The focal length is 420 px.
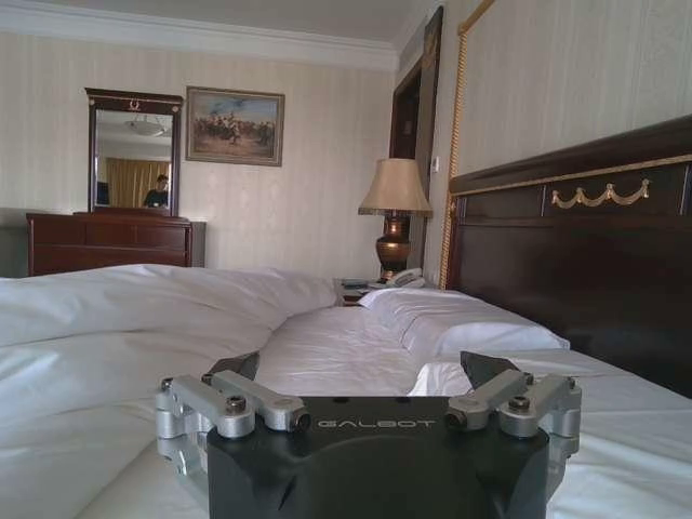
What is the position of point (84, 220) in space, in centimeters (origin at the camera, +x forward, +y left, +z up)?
(307.7, 187.3, 31.1)

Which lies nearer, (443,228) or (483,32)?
(483,32)

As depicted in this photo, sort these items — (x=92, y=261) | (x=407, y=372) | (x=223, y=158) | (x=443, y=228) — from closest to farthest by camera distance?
(x=407, y=372) < (x=443, y=228) < (x=92, y=261) < (x=223, y=158)

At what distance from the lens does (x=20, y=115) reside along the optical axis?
3.39 meters

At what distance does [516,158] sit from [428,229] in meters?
1.02

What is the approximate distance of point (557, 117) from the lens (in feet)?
4.40

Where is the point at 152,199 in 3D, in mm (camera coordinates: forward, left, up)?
(3548, 1580, 530)

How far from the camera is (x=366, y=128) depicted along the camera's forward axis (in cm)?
371.1

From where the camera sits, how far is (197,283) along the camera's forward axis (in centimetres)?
82.6

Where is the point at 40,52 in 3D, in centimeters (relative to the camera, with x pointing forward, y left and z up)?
(336.3, 240.4, 168.4)

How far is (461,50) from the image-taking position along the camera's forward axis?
2170 millimetres

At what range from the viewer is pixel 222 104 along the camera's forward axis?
11.642 ft

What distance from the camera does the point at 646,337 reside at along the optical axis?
36.48 inches

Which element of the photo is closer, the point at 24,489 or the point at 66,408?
the point at 24,489

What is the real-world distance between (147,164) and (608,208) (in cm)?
341.9

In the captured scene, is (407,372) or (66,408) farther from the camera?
(407,372)

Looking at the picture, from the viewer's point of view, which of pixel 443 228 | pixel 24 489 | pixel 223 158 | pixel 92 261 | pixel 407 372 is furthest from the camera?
pixel 223 158

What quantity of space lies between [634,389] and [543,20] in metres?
1.30

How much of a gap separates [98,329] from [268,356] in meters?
0.59

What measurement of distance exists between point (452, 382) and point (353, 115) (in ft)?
10.66

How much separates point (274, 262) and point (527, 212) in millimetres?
2658

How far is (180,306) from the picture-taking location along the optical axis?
29.89 inches

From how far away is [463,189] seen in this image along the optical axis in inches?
74.95
